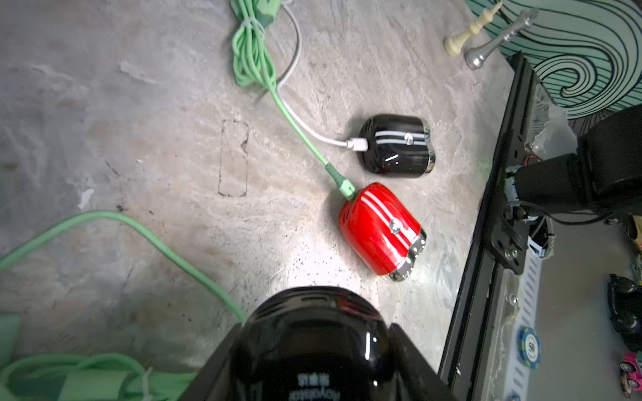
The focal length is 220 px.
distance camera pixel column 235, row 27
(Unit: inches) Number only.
7.1
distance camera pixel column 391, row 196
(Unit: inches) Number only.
7.0
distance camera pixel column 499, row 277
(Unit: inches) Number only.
10.3
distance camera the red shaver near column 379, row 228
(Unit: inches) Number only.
6.5
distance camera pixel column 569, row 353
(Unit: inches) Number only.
11.5
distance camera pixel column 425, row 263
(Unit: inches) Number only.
8.7
